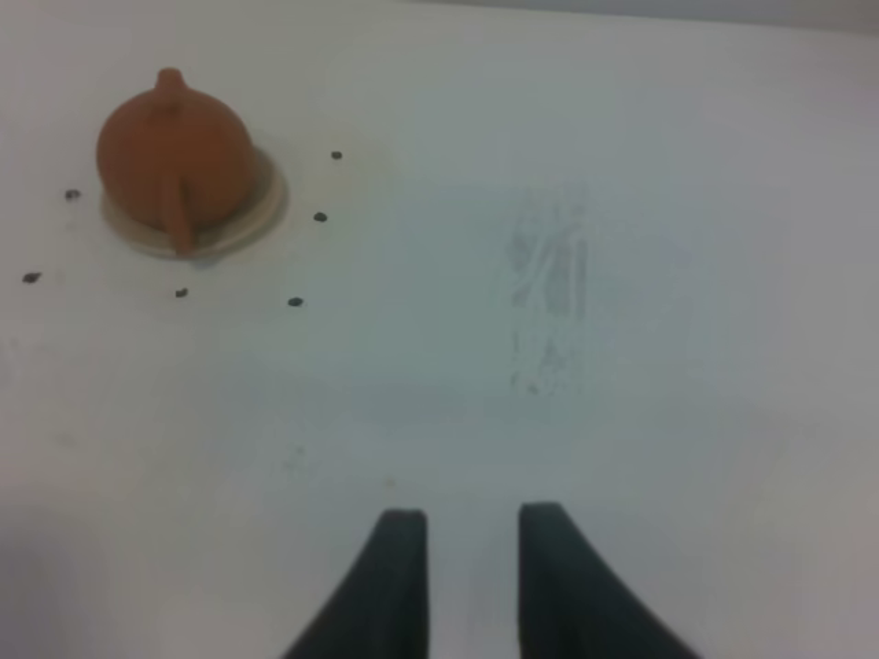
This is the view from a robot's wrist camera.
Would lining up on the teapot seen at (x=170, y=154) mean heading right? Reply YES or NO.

NO

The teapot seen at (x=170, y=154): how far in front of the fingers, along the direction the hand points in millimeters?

361

